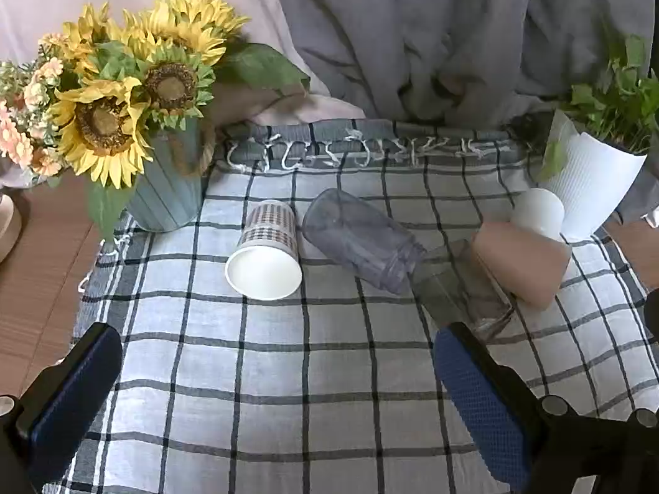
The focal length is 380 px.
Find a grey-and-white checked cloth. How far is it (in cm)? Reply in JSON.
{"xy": [287, 449], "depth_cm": 27.0}
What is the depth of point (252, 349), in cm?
33.9
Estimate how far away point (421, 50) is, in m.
0.441
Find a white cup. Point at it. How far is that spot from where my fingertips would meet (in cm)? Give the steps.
Where the fingertips would meet: pixel (276, 316), depth ≈ 13.1 cm
White cup: pixel (262, 267), depth ≈ 35.7 cm
Ahead = object depth − fingertip depth = 35.7 − 13.1 = 22.6 cm
Right of the fingertips ≈ -1.3 cm
Down from the fingertips ≈ 1.3 cm
Total distance = √(ahead² + right² + down²) = √(22.6² + (-1.3)² + 1.3²) = 22.7 cm
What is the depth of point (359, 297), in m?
0.374
